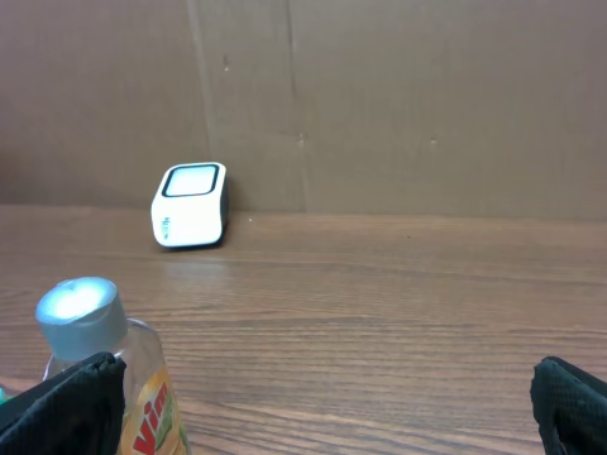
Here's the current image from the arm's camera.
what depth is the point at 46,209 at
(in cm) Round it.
Maybe 76cm.
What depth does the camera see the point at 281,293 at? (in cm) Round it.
That's 46cm.
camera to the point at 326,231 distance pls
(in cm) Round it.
59cm from the camera.
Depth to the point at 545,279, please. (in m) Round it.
Somewhere near 0.43m.
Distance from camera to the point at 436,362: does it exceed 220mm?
Yes
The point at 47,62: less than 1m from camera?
Yes
